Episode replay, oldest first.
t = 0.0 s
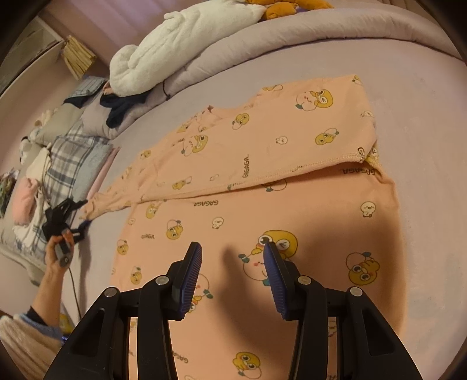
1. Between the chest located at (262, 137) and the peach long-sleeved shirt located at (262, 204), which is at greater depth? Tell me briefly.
It's the chest.
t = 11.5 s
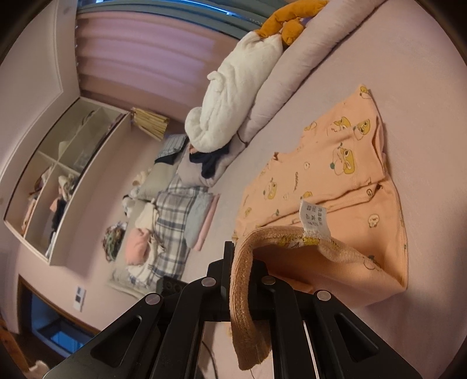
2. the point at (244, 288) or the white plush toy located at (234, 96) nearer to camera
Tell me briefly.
The point at (244, 288), I think.
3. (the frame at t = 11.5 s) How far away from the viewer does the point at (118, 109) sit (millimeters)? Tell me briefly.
Approximately 1374 millimeters.
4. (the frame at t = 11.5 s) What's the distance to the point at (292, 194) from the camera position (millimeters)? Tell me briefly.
That's 255 millimeters.
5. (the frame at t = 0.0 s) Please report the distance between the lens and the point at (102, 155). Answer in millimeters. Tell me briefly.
It's about 471 millimeters away.
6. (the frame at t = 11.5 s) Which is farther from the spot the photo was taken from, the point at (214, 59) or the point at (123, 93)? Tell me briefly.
The point at (123, 93) is the farther one.
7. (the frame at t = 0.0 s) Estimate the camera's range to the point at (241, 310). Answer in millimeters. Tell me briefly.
About 119 millimeters.
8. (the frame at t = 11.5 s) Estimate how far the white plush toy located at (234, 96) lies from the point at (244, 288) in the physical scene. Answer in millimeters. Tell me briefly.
562 millimeters
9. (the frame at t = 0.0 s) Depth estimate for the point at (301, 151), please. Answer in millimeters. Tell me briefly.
That's 152 millimeters.
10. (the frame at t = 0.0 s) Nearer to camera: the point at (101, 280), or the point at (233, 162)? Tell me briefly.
The point at (233, 162) is closest.
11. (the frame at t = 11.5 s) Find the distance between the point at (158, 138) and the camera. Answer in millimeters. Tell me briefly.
Approximately 1635 millimeters.
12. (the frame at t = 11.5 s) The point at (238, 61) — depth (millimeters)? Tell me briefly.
457 millimeters from the camera.
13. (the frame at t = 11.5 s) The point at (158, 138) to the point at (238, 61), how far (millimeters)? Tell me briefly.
It's about 1417 millimeters.
